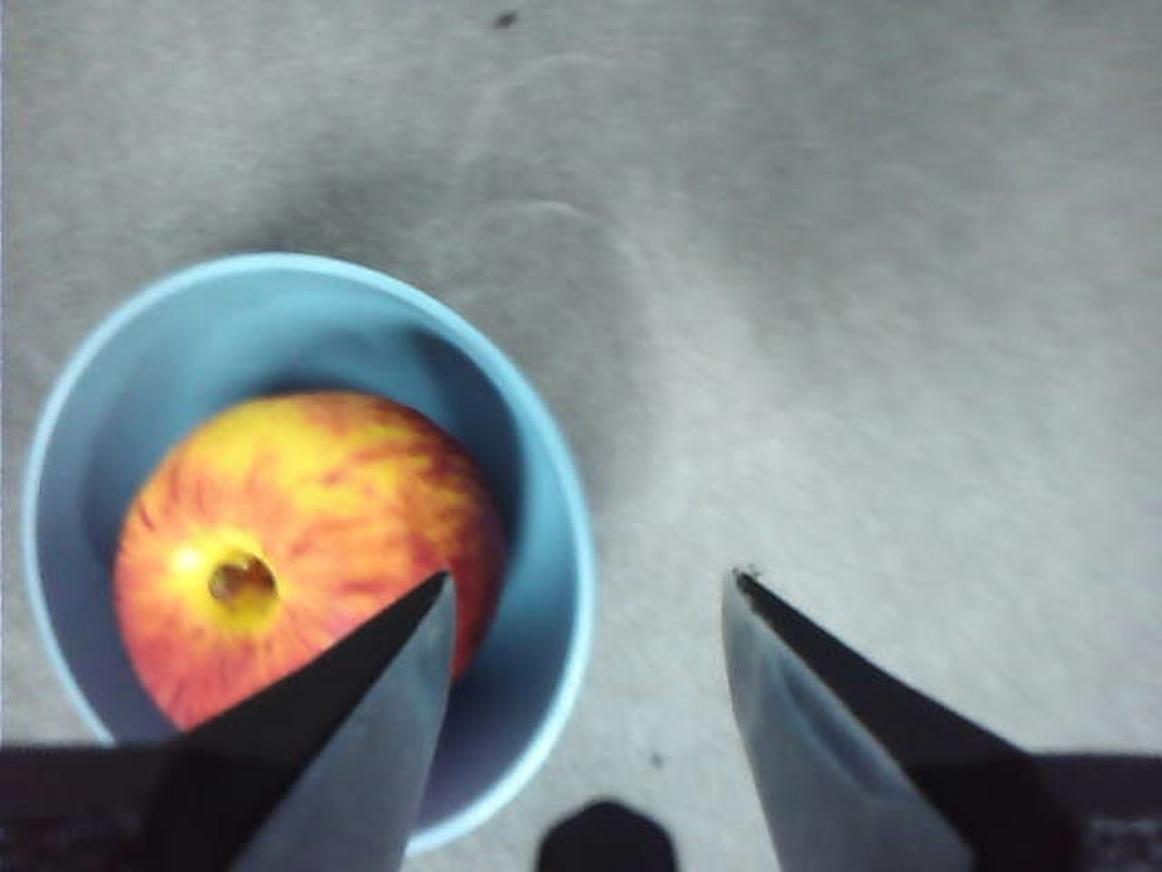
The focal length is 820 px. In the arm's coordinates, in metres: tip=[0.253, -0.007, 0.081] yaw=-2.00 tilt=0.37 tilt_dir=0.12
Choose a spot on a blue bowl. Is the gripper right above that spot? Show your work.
Blue bowl: at (547, 547)
Where the gripper would land: (652, 519)
Offset right in the picture: about -0.018 m
Offset up in the picture: about -0.002 m
Picture right, in the arm's axes = (cos(yaw), sin(yaw)) = (cos(-2.00), sin(-2.00)) = (-0.416, -0.909)
Picture up, in the arm's axes = (-sin(yaw), cos(yaw)) = (0.909, -0.416)
Move = offset right * picture right + offset up * picture up = -0.018 * (-0.416, -0.909) + (-0.002) * (0.909, -0.416) = (0.006, 0.017) m
Goal = tip + move = (0.253, -0.007) + (0.006, 0.017) = (0.259, 0.010) m
Distance to move = sqrt(0.006^2 + 0.017^2) = 0.018 m
Lined up (within 0.02 m)? 0.018 < 0.02, so yes
